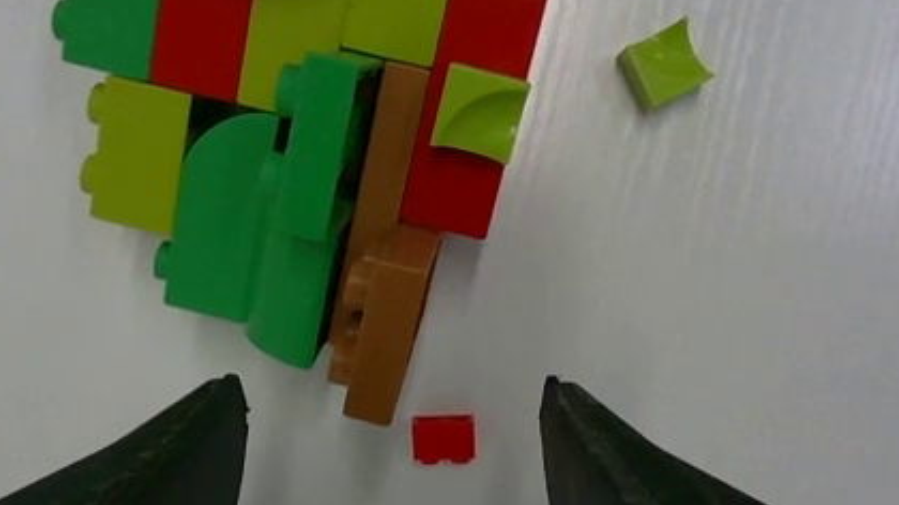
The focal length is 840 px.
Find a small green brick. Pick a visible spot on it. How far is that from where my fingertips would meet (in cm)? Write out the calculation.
Where the fingertips would meet: pixel (389, 405), depth ≈ 14.9 cm
Small green brick: pixel (664, 69), depth ≈ 19.8 cm
Ahead = object depth - fingertip depth = 19.8 - 14.9 = 4.9 cm
Right of the fingertips ≈ 6.3 cm
Down from the fingertips ≈ -7.3 cm
Total distance = √(ahead² + right² + down²) = √(4.9² + 6.3² + (-7.3)²) = 10.8 cm
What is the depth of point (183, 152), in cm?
17.9
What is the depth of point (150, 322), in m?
0.221
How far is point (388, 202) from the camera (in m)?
0.175
